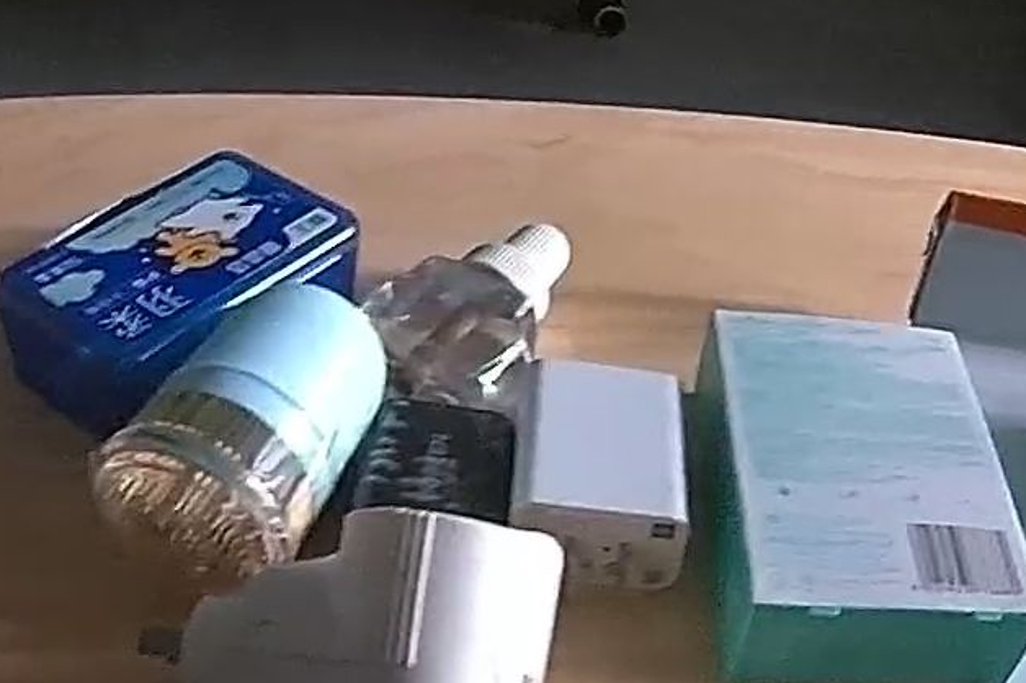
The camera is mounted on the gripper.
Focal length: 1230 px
On which side should I place a label so it sits over the light-blue jar, right or left? Return JSON.
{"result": "left"}
If you covered the half of the photo that doesn't show the light-blue jar, which half would stay visible, left or right? Return JSON.
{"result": "left"}
